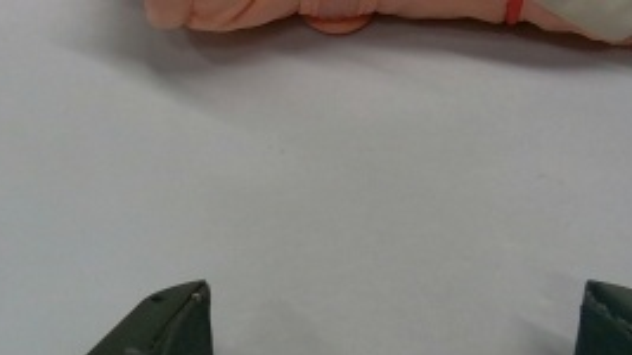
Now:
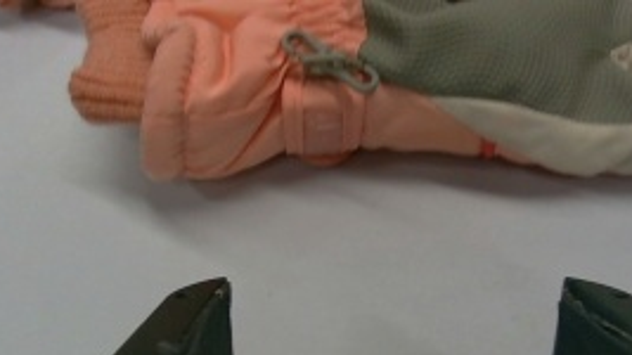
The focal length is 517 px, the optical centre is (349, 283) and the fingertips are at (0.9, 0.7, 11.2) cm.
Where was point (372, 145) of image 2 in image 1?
[391, 8]
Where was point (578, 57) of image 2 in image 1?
out of view
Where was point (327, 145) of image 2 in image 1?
[343, 6]
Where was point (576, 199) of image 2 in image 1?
[603, 71]
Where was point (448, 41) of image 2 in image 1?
out of view
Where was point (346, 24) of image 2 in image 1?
out of view
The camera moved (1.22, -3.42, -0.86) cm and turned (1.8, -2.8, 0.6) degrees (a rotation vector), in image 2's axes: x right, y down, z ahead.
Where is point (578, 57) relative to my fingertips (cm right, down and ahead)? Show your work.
Match in image 1: out of view, so can't triangulate
Depth by eye ~ 13.7 cm
Right of the camera = (x - centre x) * depth / focal length = (578 - 349) * 13.7 / 517 = 6.1 cm
Down from the camera = (y - centre y) * depth / focal length = (57 - 283) * 13.7 / 517 = -6.0 cm
From the fingertips = (right, down, depth) - fingertips = (6.1, -6.0, 13.7) - (0.9, 0.7, 11.2) = (5.2, -6.7, 2.5) cm
Between the fingers? no
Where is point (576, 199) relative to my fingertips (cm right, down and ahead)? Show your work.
Match in image 1: (603, 71)
Lens distortion: small
With the camera's turn undone = (603, 71) rotated by (-1.8, 2.8, -0.6) degrees = (630, 82)
Shift in y = 82 - 199 = -117 px
Pixels from centre = 82 - 283 = -201 px
Depth = (focal length * move down - pixels from centre * move ahead) / shift = (517 * (-3.42) - (-201) * (-0.86)) / (-117) = (-1768.14 - 172.86) / (-117) = -1941 / (-117) = 16.6 cm
Right of the camera = (x - centre x) * depth / focal length = (576 - 349) * 16.6 / 517 = 7.3 cm
Down from the camera = (y - centre y) * depth / focal length = (199 - 283) * 16.6 / 517 = -2.7 cm
From the fingertips = (right, down, depth) - fingertips = (7.3, -2.7, 16.6) - (0.9, 0.7, 11.2) = (6.4, -3.4, 5.4) cm
Between the fingers? no
